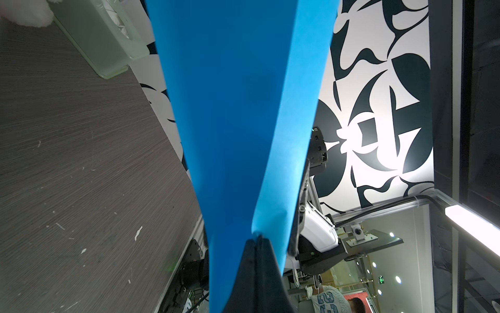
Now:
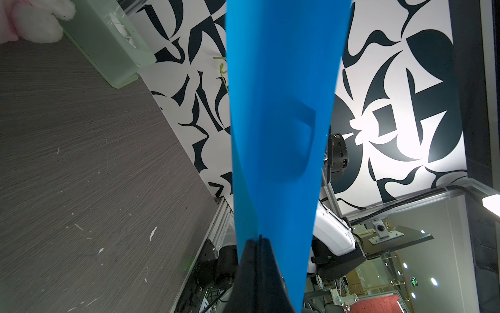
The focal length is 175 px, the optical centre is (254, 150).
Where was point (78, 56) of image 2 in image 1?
[64, 41]
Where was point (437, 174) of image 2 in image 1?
[409, 184]
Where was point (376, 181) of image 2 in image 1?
[357, 187]
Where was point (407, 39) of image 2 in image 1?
[392, 60]
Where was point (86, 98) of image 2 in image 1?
[71, 87]
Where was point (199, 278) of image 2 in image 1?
[184, 279]
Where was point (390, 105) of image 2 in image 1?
[373, 118]
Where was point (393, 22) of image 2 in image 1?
[381, 43]
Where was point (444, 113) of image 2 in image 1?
[418, 129]
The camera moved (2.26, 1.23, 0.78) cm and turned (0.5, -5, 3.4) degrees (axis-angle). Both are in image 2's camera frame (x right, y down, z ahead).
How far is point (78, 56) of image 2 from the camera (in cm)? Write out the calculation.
In image 1: (64, 41)
Lens distortion: small, but non-square pixels can throw off triangulation
Depth by eye ~ 42.6 cm
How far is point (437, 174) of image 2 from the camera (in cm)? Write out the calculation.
In image 1: (409, 184)
Lens distortion: small
Corrected for the turn = (409, 184) rotated by (-0.5, 5, -3.4) degrees = (441, 178)
Shift in x = 441 - 437 = 4 px, too small to triangulate
Depth by eye ~ 65.1 cm
